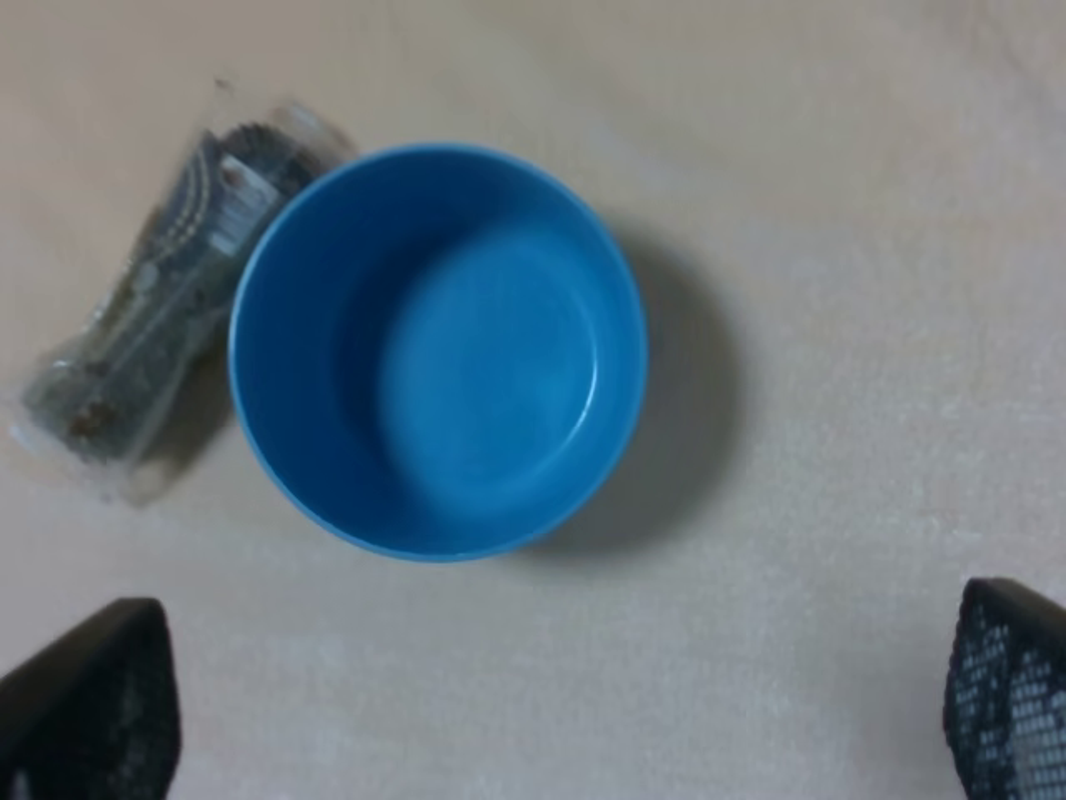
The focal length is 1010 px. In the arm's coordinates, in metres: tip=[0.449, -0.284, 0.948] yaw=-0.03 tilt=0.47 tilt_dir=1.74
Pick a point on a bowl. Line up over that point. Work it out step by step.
Bowl: pixel (437, 352)
Spot straight below the gripper: (586, 534)
Gap right in the picture ≈ -0.049 m
Gap up in the picture ≈ 0.060 m
Picture right, in the arm's axes = (cos(yaw), sin(yaw)) = (cos(-0.03), sin(-0.03)) = (1.000, -0.030)
Picture up, in the arm's axes = (-sin(yaw), cos(yaw)) = (0.030, 1.000)
Move = gap right × picture right + gap up × picture up = -0.049 × (1.000, -0.030) + 0.060 × (0.030, 1.000) = (-0.047, 0.061) m
Target = tip + move = (0.449, -0.284) + (-0.047, 0.061) = (0.402, -0.223) m
Length of the move = √((-0.047)² + 0.061²) = 0.077 m
Already lined up (within 0.02 m)? 0.077 ≥ 0.02, so no
